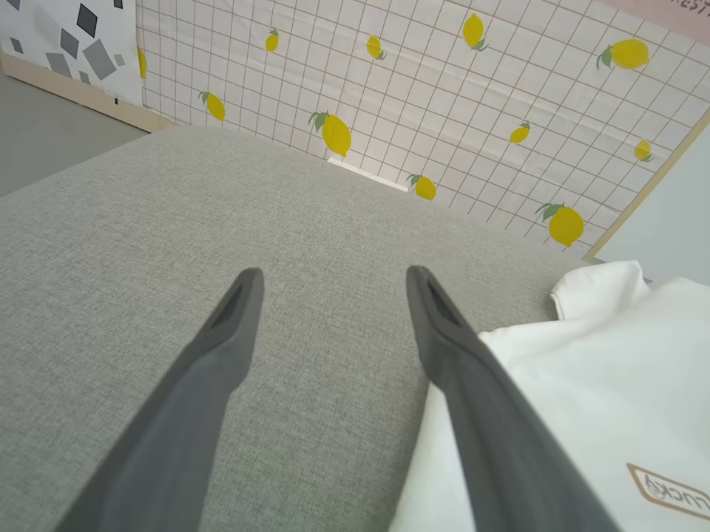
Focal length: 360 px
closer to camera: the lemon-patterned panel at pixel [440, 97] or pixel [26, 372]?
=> pixel [26, 372]
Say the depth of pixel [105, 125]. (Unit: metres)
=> 0.975 m
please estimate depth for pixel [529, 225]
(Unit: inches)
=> 35.1 in
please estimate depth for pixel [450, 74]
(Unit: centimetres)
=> 75.0 cm
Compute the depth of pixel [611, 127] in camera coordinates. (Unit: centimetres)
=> 74.0 cm
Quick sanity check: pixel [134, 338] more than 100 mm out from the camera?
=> yes
